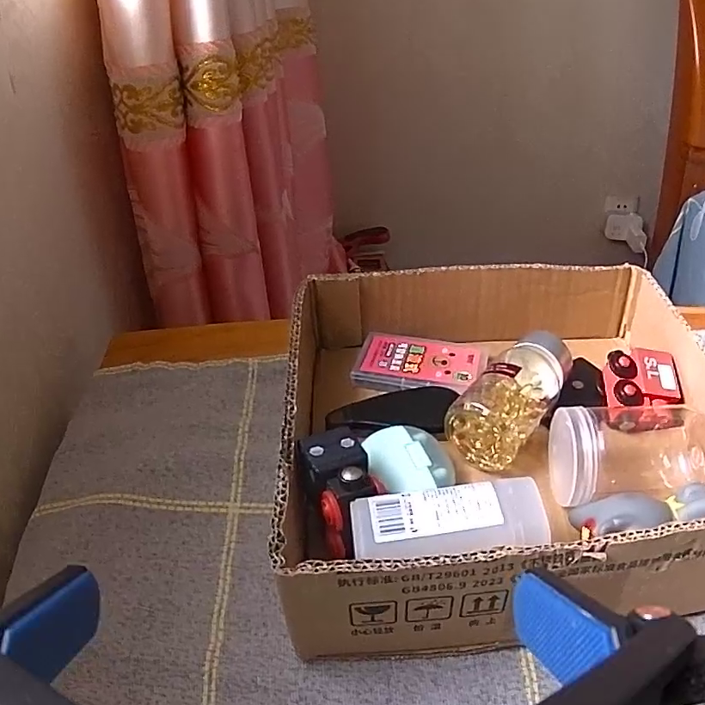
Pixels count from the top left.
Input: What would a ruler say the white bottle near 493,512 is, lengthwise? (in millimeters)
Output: 82 mm
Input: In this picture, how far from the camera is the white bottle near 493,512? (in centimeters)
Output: 25.8 cm
